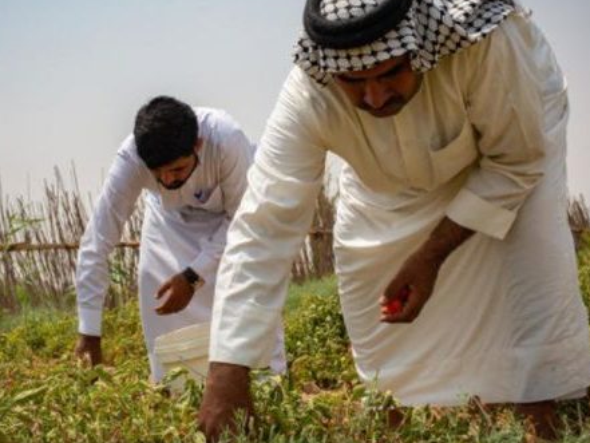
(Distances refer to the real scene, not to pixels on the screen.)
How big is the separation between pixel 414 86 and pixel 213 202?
2152 mm

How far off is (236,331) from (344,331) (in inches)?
129

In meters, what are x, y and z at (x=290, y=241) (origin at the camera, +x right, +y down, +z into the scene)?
(-0.01, 0.05, 2.70)

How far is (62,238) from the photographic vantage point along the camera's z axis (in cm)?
963

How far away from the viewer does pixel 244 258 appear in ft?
8.70

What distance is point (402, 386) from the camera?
11.0 feet

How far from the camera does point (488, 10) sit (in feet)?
8.74

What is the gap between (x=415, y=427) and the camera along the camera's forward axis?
2.40 m

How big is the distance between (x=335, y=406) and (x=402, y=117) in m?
0.82

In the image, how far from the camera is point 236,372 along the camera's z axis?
2.48m

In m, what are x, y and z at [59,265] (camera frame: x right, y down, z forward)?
(-2.27, 0.43, 9.56)

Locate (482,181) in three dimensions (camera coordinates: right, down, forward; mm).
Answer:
(537, -115, 2882)

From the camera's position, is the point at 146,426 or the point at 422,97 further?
the point at 422,97

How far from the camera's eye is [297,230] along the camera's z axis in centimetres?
272

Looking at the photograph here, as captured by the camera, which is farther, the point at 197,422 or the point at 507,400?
the point at 507,400

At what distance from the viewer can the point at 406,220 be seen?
3.16 meters

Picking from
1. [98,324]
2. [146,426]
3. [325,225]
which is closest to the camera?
[146,426]

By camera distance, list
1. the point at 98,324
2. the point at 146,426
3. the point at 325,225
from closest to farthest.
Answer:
the point at 146,426
the point at 98,324
the point at 325,225

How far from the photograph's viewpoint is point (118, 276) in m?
9.24

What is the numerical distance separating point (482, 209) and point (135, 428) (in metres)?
1.18

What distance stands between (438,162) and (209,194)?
6.35 ft

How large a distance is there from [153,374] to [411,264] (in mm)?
2172

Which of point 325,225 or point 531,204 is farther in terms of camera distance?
point 325,225
